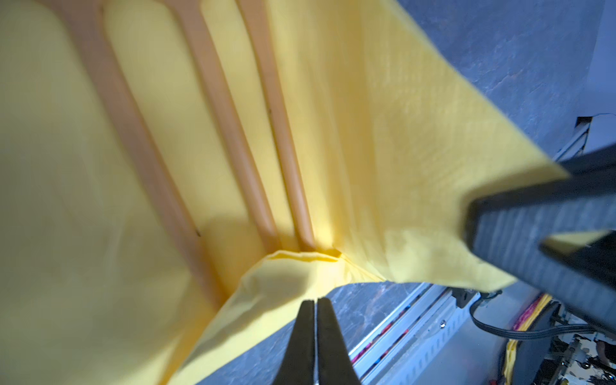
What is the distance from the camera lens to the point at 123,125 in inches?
2.74

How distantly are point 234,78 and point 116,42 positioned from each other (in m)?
0.03

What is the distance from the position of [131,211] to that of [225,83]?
0.05 m

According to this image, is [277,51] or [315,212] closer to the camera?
[277,51]

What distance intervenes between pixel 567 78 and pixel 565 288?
0.37m

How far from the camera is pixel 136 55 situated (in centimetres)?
6.7

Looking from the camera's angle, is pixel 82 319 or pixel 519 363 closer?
pixel 82 319

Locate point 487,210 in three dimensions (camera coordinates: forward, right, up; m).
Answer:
(0.056, 0.046, -0.005)

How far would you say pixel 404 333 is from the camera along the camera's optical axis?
8.36 inches

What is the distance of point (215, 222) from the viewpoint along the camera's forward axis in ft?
0.30

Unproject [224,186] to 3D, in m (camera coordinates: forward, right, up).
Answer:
(0.090, -0.036, 0.001)

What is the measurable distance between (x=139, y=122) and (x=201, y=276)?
6.1cm

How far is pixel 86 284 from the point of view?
0.07 meters

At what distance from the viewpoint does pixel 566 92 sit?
282 millimetres

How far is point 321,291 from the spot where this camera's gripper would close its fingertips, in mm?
28

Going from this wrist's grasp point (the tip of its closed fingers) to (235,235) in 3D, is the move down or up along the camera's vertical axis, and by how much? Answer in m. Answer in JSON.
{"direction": "up", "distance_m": 0.031}

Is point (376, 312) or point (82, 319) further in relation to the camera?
point (376, 312)

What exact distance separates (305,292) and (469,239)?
79mm

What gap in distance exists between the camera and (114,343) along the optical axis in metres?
0.08

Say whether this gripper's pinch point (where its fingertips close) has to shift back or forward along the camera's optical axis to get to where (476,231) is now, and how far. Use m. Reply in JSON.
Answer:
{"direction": "back", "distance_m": 0.035}

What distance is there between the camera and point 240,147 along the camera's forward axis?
89mm

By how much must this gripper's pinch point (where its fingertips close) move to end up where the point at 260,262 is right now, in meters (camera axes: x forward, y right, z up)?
(0.010, -0.024, 0.018)

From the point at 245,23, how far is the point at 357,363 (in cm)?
23.0

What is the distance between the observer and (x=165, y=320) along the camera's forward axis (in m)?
0.09

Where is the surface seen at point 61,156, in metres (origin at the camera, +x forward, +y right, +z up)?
(0.064, -0.075, 0.009)

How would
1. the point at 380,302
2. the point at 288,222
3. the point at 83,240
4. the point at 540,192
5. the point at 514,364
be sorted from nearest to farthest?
the point at 540,192, the point at 83,240, the point at 288,222, the point at 380,302, the point at 514,364

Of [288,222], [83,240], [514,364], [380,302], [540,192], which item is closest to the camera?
[540,192]
